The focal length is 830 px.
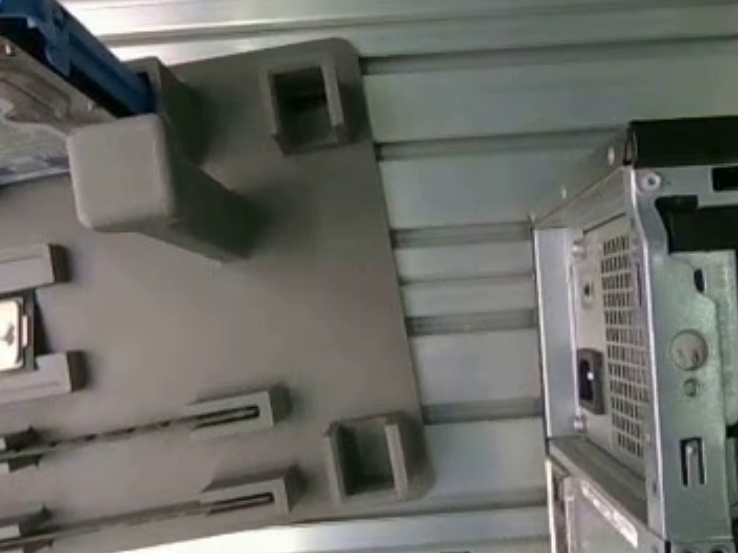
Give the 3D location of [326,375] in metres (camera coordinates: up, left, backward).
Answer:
(-0.044, 0.018, -0.366)

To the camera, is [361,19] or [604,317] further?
[361,19]

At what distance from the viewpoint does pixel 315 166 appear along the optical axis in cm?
37.0

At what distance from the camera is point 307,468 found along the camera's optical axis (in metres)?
0.364

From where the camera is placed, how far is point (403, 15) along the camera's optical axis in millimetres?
377

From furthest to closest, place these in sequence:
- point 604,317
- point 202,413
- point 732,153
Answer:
point 202,413
point 604,317
point 732,153

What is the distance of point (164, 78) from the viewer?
341 millimetres

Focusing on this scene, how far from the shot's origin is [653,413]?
197 millimetres

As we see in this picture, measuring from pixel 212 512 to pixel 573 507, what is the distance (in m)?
0.147

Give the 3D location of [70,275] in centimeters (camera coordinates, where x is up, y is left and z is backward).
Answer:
(0.0, 13.1, -37.3)

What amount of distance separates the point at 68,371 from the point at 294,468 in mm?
104

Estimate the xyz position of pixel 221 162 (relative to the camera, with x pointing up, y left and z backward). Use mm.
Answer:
(51, 65, -371)

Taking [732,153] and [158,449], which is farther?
[158,449]

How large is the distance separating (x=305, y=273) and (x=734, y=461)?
0.683ft

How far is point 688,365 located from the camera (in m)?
0.195

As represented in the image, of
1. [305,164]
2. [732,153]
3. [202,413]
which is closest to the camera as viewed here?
[732,153]

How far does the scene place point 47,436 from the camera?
371 mm

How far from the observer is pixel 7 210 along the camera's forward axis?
37.5 centimetres

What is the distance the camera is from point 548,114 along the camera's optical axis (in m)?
0.372

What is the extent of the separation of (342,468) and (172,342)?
0.097 metres

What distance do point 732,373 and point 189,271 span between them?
0.796ft

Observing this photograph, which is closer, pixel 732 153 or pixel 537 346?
pixel 732 153

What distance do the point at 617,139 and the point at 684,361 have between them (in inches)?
2.34
